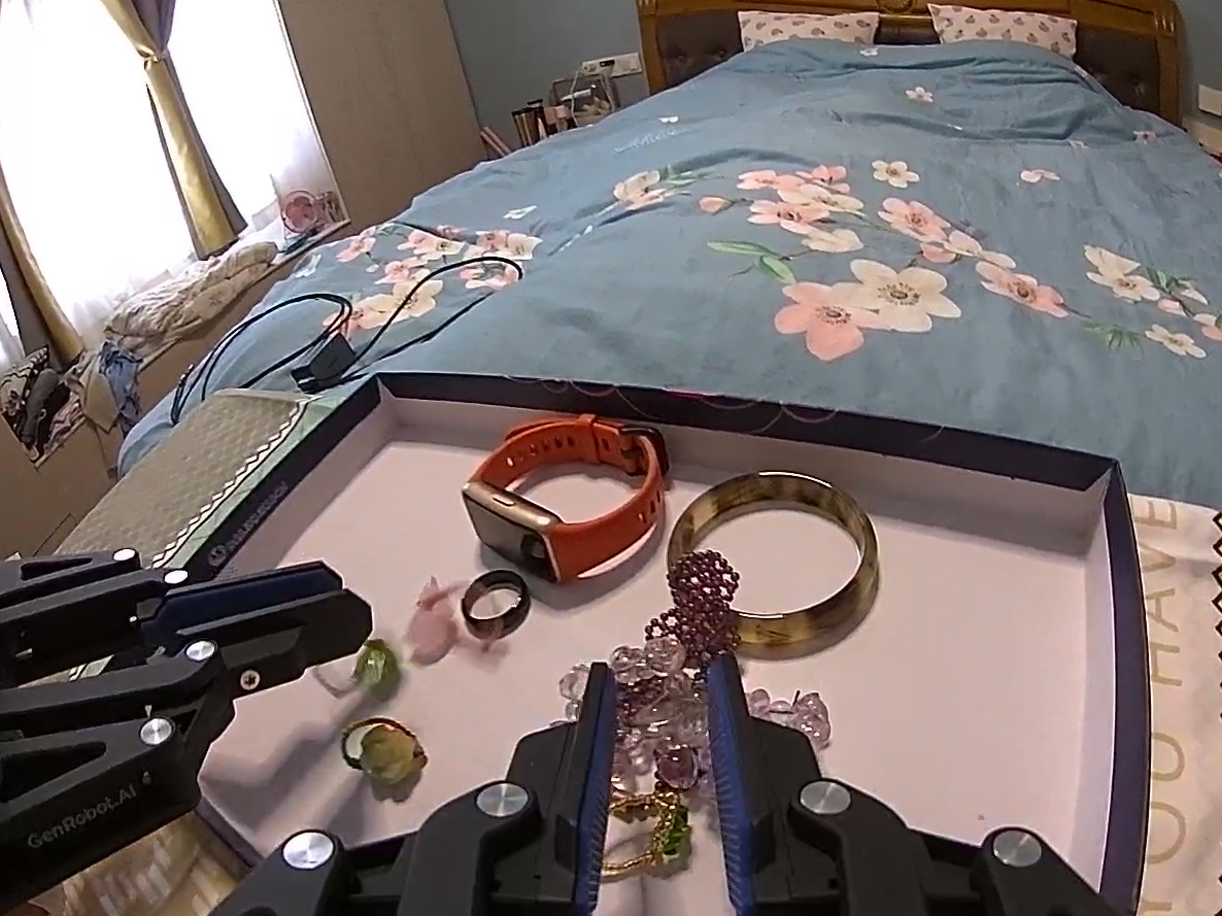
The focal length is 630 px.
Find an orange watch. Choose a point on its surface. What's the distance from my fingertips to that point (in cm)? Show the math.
Where the fingertips would meet: at (662, 700), depth ≈ 12.9 cm
Orange watch: at (530, 535), depth ≈ 18.7 cm
Ahead = object depth − fingertip depth = 18.7 − 12.9 = 5.8 cm
Right of the fingertips ≈ -3.9 cm
Down from the fingertips ≈ -3.4 cm
Total distance = √(ahead² + right² + down²) = √(5.8² + (-3.9)² + (-3.4)²) = 7.8 cm
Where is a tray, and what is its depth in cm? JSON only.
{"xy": [988, 698], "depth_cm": 14.4}
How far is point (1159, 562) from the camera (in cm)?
15.5
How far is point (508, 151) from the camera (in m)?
2.445
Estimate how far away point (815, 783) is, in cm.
8.1
